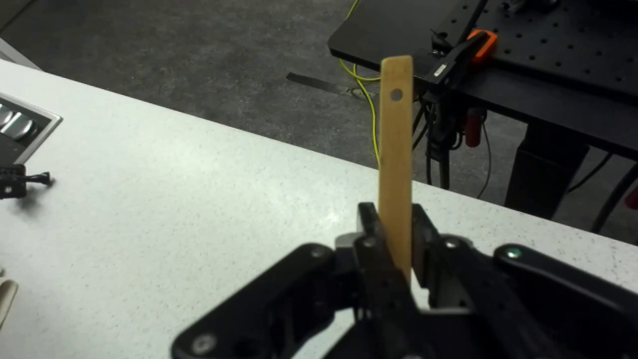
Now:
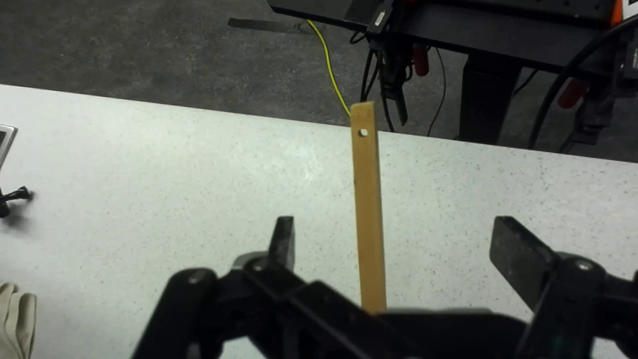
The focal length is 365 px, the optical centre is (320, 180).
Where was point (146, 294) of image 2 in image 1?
[127, 309]
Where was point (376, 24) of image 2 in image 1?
[435, 74]
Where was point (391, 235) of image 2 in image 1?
hidden
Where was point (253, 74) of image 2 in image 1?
[299, 125]
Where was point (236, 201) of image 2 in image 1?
[248, 227]
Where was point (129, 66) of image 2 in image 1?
[187, 97]
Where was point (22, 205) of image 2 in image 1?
[40, 190]
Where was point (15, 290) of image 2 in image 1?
[1, 274]
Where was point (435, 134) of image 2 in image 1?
hidden
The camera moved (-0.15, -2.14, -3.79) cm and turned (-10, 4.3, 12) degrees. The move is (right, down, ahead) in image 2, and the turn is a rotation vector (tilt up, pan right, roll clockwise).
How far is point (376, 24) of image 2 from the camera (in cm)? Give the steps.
Same point in image 1: (435, 74)
Lens distortion: small
With the camera's turn undone = (435, 74) rotated by (10, -4.3, -12) degrees = (380, -17)
Parallax in y = -17 - 24 = -41 px
Pixels from centre = -17 - 180 = -197 px
Depth = (focal length × move down - pixels from centre × move ahead) / parallax = (365 × (-2.14) - (-197) × (-3.79)) / (-41) = (-781.1 - 746.63) / (-41) = -1527.73 / (-41) = 37.3 cm
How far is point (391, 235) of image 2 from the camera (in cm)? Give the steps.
Same point in image 1: hidden, so can't triangulate
Depth ≈ 32.9 cm
